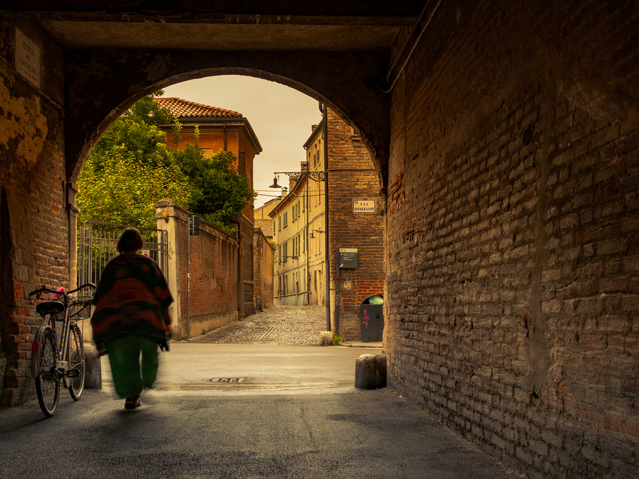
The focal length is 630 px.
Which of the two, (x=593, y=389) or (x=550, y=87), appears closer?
(x=593, y=389)

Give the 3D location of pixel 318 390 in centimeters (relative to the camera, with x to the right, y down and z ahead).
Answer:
(-2, 194, 804)

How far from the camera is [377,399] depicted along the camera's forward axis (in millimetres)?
7145

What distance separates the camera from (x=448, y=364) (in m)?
5.70

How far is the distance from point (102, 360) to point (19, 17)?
648 centimetres

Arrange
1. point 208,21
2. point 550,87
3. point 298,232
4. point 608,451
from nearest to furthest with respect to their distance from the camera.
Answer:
point 608,451
point 550,87
point 208,21
point 298,232

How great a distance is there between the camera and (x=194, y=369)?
10275 millimetres

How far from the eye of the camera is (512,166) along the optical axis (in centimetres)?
439

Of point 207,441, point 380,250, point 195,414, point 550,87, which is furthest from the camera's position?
point 380,250

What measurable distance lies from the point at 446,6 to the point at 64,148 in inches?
206

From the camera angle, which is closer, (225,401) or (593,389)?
(593,389)

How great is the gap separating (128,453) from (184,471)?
678 millimetres

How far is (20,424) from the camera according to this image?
17.6 feet

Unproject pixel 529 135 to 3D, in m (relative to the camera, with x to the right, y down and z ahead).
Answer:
(1.32, -0.65, 4.10)

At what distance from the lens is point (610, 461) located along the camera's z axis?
9.89 feet

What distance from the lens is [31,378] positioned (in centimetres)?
667

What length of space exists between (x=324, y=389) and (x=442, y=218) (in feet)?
10.5

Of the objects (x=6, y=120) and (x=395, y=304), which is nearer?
(x=6, y=120)

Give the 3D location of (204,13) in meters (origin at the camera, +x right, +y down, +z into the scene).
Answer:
(-1.25, -2.44, 6.88)

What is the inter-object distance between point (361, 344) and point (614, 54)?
13944 mm

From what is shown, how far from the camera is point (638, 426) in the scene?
2818 mm

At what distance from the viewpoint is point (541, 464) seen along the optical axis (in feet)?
12.2

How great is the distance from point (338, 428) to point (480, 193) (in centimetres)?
229
